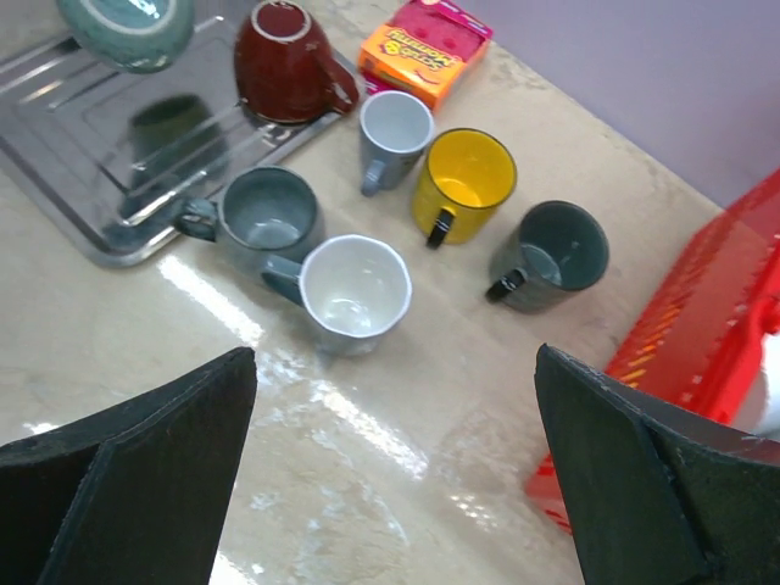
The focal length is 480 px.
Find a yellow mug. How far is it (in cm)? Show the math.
Pixel: (469, 173)
Endpoints: (419, 227), (496, 140)
Size in pixels = sqrt((496 - 419)^2 + (227 - 140)^2) = 116 px
Actual size ≈ 11.2 cm
Depth = focal length * actual size / size in pixels = 480 * 11.2 / 116 = 46.3 cm
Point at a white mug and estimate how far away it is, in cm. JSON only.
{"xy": [350, 285], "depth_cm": 41.0}
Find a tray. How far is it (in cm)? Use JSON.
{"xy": [104, 145], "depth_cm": 47.6}
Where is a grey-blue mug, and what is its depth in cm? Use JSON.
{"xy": [266, 216], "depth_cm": 46.7}
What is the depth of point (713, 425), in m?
0.09
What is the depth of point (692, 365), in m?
0.32
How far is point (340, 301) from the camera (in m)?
0.42
